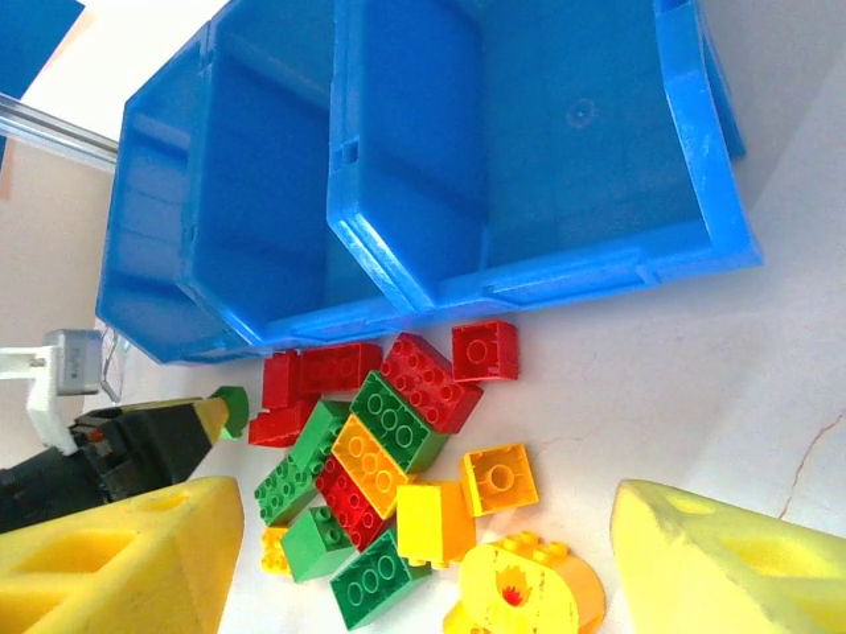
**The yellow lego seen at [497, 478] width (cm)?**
about 3.6 cm

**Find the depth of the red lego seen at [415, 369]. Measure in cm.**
about 31.4 cm

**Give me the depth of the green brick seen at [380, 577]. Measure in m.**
about 0.307 m

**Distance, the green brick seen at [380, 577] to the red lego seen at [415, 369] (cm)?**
about 12.6 cm

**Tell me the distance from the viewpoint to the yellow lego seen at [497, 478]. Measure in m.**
about 0.273 m

